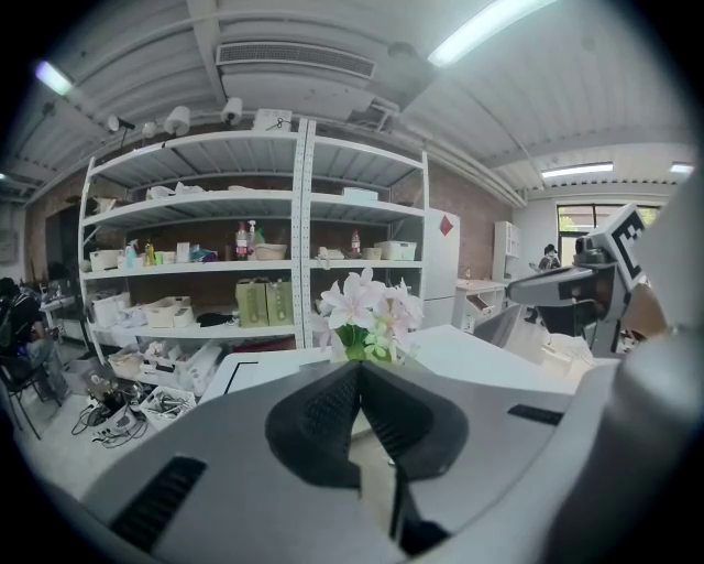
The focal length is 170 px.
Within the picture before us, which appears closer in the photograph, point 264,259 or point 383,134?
point 264,259

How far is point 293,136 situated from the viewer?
0.825 metres

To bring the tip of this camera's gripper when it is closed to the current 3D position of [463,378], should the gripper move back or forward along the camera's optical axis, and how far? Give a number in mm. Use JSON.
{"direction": "forward", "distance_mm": 216}

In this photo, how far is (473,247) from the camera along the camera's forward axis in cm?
253.2

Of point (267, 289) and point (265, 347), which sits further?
point (265, 347)

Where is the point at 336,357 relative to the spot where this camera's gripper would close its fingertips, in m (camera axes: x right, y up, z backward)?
(-0.040, -0.074, -0.154)

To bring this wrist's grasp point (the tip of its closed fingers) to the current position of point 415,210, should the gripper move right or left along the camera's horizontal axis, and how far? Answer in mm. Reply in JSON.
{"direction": "right", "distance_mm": 464}

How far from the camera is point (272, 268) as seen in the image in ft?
3.030

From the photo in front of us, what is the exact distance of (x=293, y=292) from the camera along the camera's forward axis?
988mm

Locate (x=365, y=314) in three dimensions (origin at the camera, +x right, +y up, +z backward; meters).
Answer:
(0.012, -0.037, -0.186)

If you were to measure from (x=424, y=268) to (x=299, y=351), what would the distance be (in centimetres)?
118.0

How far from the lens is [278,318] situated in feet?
3.332

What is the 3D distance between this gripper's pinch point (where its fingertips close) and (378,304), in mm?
118

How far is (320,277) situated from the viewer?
1696 millimetres

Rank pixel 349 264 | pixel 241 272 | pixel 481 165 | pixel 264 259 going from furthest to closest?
1. pixel 481 165
2. pixel 241 272
3. pixel 349 264
4. pixel 264 259

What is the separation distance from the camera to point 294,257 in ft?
3.151

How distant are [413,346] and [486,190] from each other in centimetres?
381.8

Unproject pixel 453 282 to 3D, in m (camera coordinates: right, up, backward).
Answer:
(1.040, -0.008, -1.607)

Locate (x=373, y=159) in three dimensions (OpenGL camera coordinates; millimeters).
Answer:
(146, 984, -1153)

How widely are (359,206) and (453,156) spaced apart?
1.913 metres

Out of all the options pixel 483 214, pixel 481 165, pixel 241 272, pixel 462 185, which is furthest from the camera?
pixel 483 214

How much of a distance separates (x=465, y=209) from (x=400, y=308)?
3051mm

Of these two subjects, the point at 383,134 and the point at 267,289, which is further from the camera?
the point at 383,134

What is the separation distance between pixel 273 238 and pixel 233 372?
1.387 m

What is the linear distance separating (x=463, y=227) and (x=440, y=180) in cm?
85.4

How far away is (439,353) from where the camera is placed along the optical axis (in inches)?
17.67

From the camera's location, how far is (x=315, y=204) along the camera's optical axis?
1.057 meters
